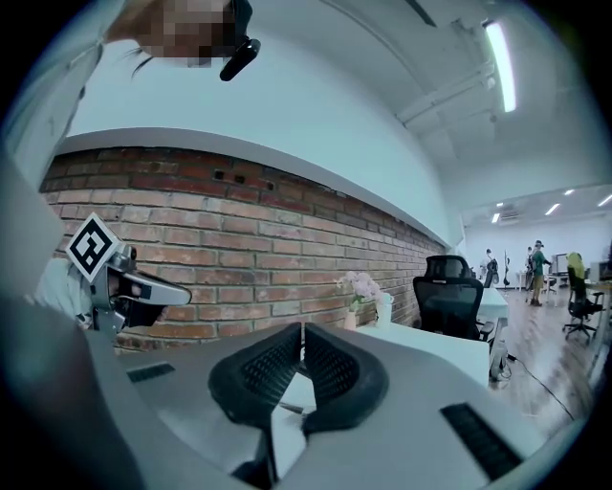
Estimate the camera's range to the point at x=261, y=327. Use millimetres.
461 millimetres
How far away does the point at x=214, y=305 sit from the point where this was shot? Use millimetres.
396 millimetres
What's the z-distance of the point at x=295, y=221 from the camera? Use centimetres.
56 centimetres
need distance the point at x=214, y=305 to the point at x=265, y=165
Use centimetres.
54 centimetres
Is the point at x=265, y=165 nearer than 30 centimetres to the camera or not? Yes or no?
no
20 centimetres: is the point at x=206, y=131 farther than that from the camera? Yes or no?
yes
